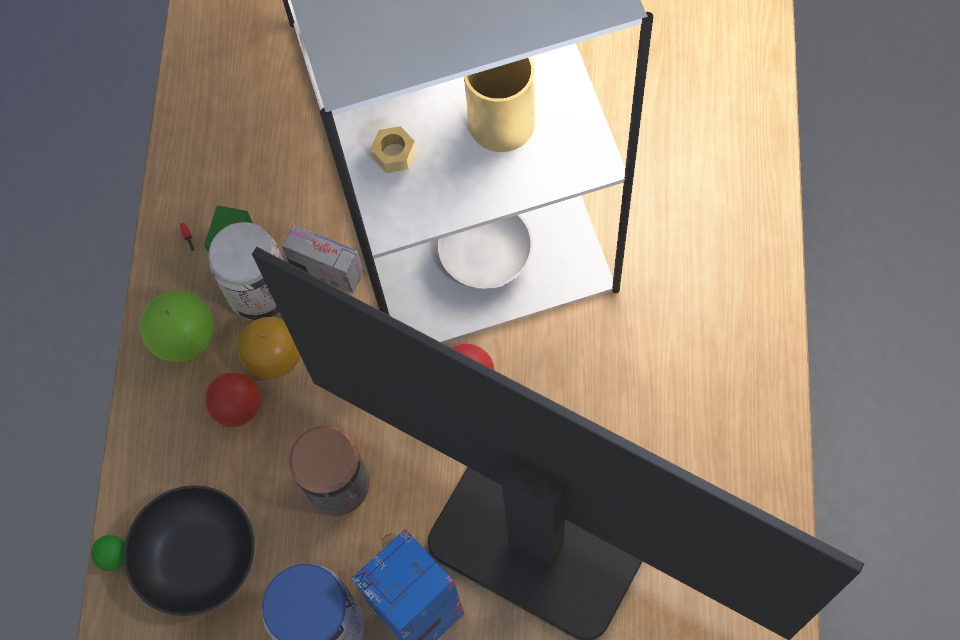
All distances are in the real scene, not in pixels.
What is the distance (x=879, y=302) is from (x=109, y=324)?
138.1cm

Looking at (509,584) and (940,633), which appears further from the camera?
(940,633)

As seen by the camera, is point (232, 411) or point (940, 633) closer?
point (232, 411)

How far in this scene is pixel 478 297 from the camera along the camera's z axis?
1669mm

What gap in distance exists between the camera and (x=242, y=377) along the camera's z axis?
1600 millimetres

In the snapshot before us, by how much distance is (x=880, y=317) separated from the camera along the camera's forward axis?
2509mm

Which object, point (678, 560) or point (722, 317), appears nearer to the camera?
point (678, 560)

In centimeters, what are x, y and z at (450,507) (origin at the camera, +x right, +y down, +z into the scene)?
(-3.3, 20.8, 157.7)

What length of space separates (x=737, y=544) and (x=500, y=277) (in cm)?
57.3

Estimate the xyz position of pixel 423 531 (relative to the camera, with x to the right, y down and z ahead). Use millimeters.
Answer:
(-63, 235, 1579)

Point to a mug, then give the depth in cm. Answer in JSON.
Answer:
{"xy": [503, 115], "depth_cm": 135.0}

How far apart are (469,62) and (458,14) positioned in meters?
0.05

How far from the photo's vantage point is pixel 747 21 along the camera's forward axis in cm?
179.7

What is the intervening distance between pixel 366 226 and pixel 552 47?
0.33m

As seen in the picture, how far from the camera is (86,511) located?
244.5cm

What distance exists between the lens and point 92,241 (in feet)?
8.63

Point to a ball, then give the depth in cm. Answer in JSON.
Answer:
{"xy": [108, 553], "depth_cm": 154.6}

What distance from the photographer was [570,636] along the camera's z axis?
1530mm

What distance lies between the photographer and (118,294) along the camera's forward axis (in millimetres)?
2590
